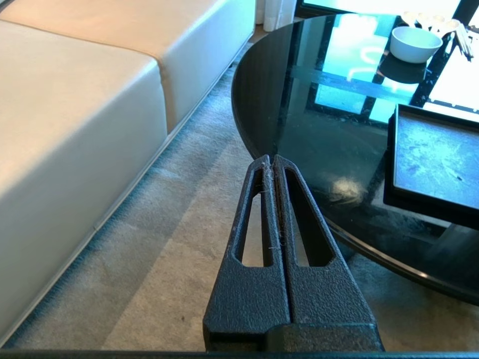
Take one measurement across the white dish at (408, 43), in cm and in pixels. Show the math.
True span ≈ 11.0 cm
Opposite edges: (390, 40), (436, 49)
Span in the image = √((436 - 390)² + (49 - 40)²) = 47 px
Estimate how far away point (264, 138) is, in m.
0.592
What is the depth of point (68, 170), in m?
0.623
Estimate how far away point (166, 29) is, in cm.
94.4
